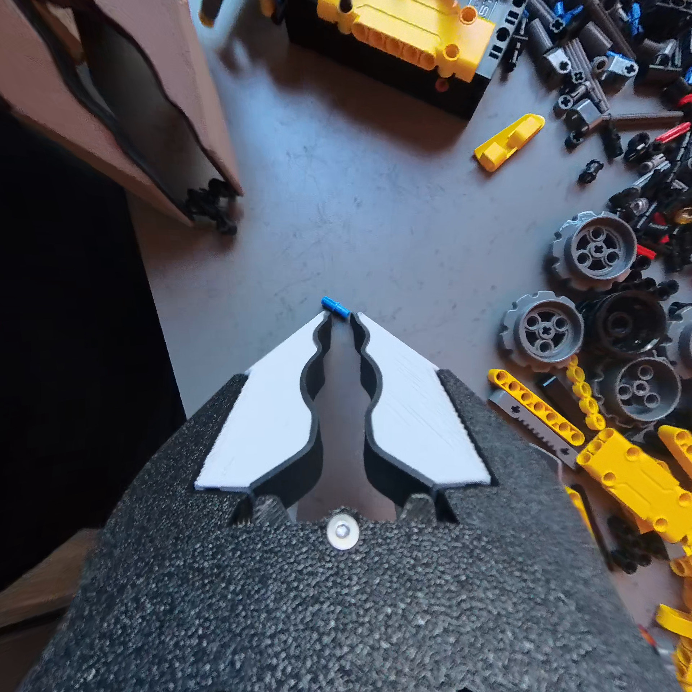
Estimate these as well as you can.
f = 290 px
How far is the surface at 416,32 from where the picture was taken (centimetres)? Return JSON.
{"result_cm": 12.1}
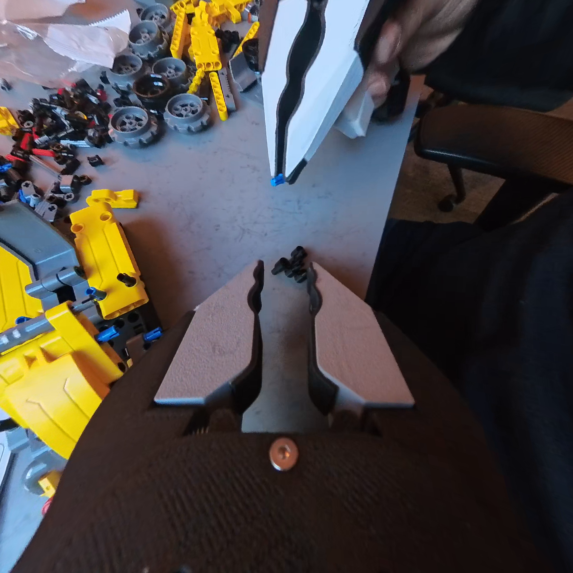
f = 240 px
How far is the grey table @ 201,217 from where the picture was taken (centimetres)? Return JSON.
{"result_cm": 18.5}
